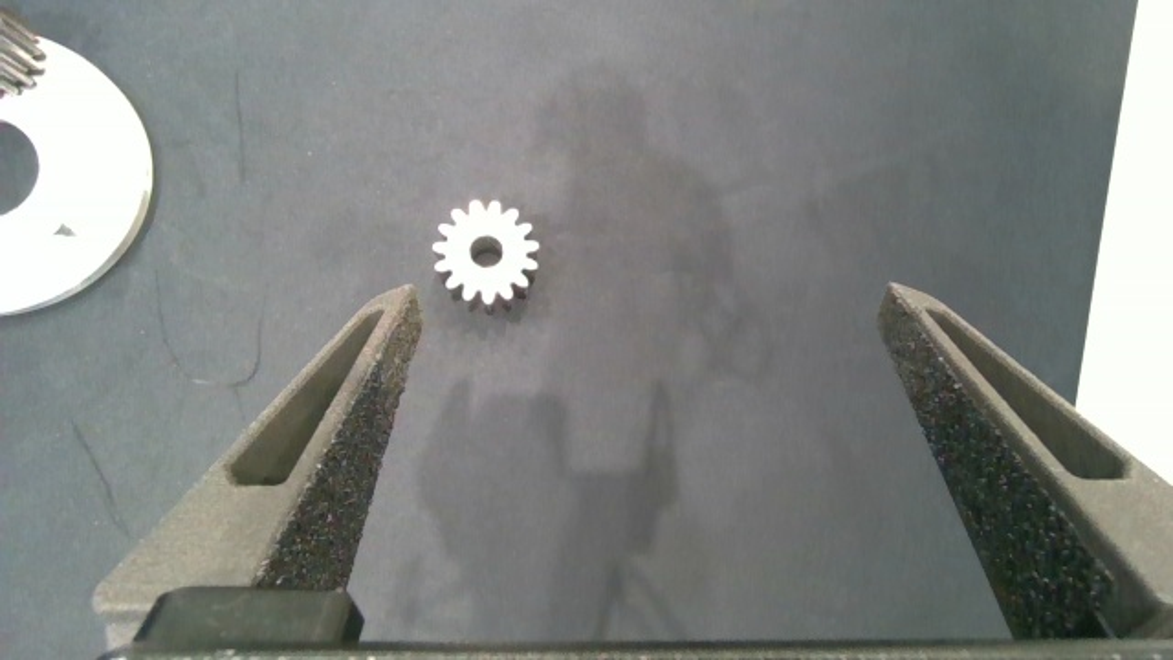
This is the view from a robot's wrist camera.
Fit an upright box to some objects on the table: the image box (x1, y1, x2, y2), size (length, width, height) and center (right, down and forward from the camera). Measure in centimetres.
1. small white gear: [433, 200, 539, 312]; [4.9, 4.8, 3.3]; [-5.0, -3.5, 30.5] cm

